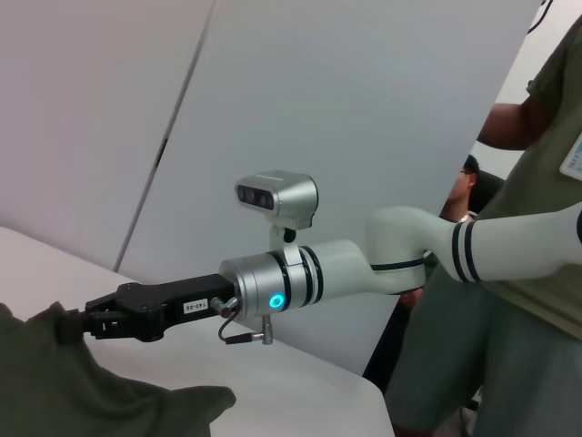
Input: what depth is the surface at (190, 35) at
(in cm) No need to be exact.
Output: 72 cm
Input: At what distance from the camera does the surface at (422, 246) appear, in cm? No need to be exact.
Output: 55 cm
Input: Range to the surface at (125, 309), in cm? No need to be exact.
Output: 47 cm
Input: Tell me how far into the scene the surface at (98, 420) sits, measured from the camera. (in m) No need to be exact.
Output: 0.46 m
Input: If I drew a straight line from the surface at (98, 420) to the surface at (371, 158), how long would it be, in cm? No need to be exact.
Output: 46 cm
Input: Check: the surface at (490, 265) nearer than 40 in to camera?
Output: yep
